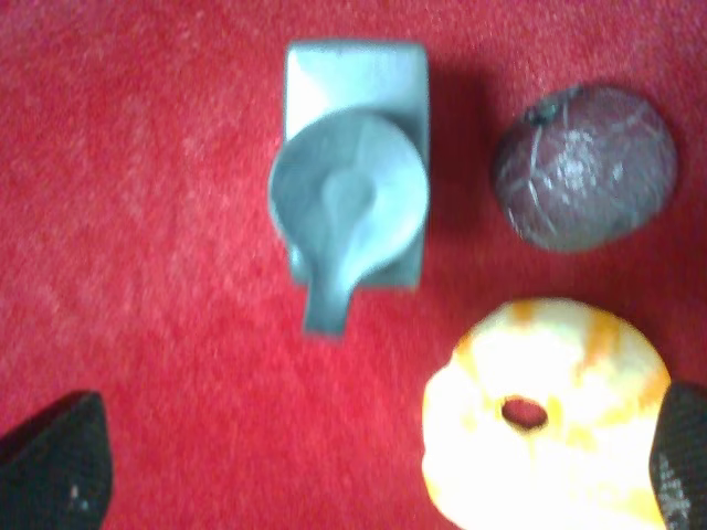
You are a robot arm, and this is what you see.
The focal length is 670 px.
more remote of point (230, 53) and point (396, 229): point (230, 53)
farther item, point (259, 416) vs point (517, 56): point (259, 416)
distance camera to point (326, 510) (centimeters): 30.5
